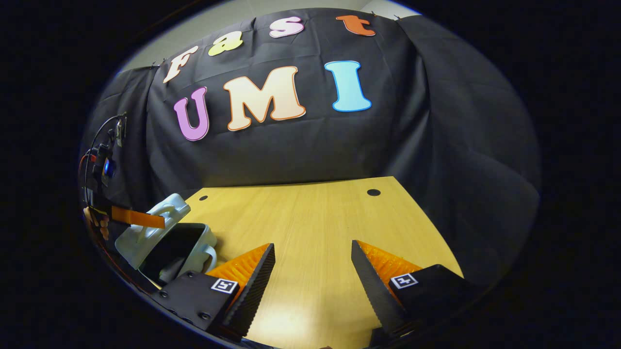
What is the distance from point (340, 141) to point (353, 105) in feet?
0.627

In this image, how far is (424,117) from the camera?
1.857 feet

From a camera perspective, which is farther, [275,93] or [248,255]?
[275,93]

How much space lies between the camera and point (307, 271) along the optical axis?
0.298 meters

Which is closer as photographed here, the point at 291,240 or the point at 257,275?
the point at 257,275

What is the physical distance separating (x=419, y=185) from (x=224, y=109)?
1.132 metres

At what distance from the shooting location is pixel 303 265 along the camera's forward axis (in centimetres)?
31.6

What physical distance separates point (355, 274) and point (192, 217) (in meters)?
0.681

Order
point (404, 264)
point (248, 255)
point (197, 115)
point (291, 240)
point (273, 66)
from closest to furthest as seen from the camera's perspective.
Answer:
point (404, 264)
point (248, 255)
point (291, 240)
point (273, 66)
point (197, 115)

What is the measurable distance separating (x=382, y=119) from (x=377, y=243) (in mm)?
570

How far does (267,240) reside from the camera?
0.406 meters

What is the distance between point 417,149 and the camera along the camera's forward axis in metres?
0.642

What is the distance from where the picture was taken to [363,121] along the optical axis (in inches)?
23.71

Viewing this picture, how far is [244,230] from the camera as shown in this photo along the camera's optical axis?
1.480 ft

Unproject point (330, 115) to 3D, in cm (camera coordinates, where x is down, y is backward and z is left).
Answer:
(-30.9, -60.0, -8.2)

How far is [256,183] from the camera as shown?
29.62 inches

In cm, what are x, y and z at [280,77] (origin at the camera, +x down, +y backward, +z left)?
(-50.7, -53.0, 13.6)

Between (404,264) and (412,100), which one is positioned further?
(412,100)

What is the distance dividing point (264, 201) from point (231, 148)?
13.26 inches

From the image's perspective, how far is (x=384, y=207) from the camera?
48.8 cm

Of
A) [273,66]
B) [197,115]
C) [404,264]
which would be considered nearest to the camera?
[404,264]

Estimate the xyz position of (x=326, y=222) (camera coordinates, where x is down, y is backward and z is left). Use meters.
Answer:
(0.154, -0.465, -0.048)
